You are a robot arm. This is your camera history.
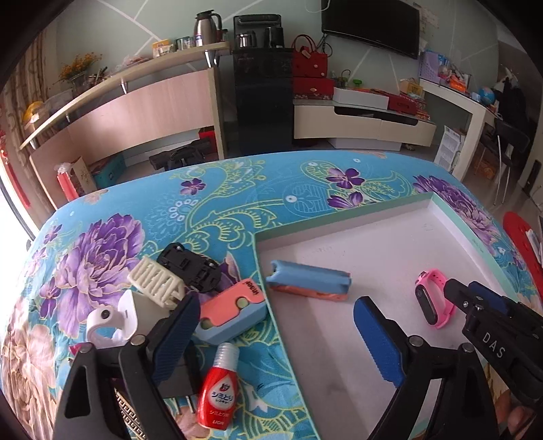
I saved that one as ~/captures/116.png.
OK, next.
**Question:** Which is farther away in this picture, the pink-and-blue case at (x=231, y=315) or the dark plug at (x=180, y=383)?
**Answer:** The pink-and-blue case is the more distant one.

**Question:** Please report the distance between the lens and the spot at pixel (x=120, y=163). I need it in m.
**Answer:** Roughly 1.257 m.

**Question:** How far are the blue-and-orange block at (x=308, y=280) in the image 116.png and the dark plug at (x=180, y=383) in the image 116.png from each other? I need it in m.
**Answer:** Approximately 0.130 m.

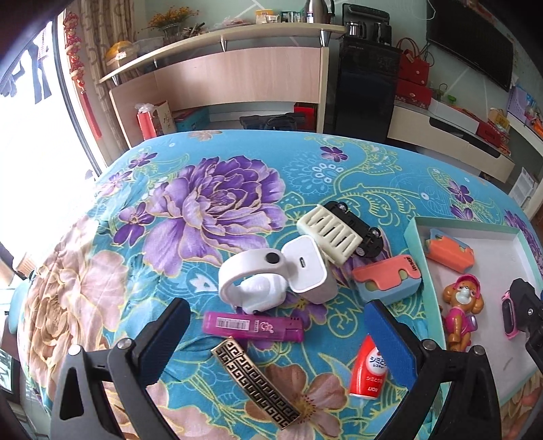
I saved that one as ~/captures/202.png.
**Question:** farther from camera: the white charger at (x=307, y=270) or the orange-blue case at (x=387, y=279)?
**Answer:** The orange-blue case.

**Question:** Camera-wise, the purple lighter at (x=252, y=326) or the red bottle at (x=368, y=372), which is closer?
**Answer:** The red bottle, it seems.

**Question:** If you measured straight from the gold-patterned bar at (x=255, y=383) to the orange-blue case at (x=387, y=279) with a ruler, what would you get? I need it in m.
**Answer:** That's roughly 0.138 m.

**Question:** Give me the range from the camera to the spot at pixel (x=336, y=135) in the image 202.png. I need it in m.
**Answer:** It's about 1.120 m away.

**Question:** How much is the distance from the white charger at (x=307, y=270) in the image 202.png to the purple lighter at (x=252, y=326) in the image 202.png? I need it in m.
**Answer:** Approximately 0.061 m.

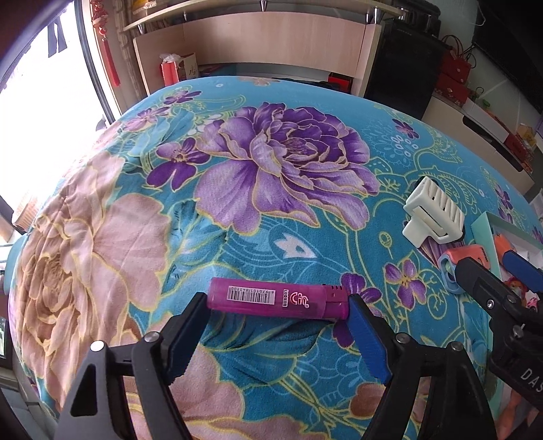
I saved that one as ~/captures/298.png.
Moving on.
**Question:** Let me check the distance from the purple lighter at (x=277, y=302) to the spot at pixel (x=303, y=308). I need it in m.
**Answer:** Straight line: 0.015 m.

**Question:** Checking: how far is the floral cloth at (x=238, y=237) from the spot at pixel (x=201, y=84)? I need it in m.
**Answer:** 0.340 m or so.

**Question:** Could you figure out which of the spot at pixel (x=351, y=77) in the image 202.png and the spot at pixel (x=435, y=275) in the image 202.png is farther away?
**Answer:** My answer is the spot at pixel (x=351, y=77) in the image 202.png.

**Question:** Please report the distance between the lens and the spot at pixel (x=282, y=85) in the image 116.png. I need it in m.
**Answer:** 0.917 m.

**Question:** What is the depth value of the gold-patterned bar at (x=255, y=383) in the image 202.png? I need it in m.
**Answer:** Maybe 0.119 m.

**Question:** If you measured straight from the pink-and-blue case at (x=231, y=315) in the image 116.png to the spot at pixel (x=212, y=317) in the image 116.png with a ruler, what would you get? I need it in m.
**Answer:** Close to 0.016 m.

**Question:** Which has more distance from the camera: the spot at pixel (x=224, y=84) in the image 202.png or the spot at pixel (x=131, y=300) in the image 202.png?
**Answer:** The spot at pixel (x=224, y=84) in the image 202.png, by depth.

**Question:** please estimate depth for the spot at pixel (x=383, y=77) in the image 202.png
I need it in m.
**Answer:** 0.749 m, roughly.

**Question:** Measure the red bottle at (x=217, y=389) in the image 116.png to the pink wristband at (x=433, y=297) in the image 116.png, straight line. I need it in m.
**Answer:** Looks like 0.204 m.

